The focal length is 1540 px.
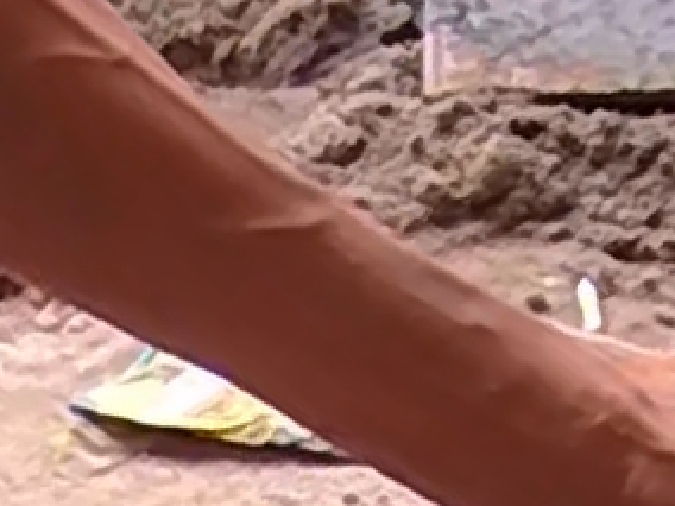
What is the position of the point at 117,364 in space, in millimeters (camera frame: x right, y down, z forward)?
(-99, 50, 712)

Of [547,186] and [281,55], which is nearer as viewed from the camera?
[547,186]

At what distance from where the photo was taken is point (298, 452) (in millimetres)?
645

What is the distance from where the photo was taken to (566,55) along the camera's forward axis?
88.2cm

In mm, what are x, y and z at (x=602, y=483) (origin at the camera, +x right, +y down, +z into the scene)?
(71, 62, 411)

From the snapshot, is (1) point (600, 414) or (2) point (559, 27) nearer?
(1) point (600, 414)

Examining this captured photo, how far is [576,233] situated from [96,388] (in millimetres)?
269

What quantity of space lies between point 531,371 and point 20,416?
323mm

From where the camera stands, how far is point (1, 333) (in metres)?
0.77

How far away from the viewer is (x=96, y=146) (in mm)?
406

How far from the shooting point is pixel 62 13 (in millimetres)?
403

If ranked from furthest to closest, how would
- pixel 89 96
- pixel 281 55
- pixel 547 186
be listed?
pixel 281 55 > pixel 547 186 > pixel 89 96

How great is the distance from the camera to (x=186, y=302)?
1.373 ft

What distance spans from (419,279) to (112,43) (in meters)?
0.10

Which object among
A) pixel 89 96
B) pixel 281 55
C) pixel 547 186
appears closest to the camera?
pixel 89 96

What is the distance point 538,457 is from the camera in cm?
41.4

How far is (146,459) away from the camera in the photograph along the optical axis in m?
0.64

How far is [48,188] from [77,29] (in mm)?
42

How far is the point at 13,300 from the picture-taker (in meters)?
0.79

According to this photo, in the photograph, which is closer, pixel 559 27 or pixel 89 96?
pixel 89 96

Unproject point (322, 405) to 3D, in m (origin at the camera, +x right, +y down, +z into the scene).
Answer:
(-0.004, 0.042, 0.434)

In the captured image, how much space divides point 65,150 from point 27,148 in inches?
0.39

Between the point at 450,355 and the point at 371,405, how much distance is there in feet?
0.10
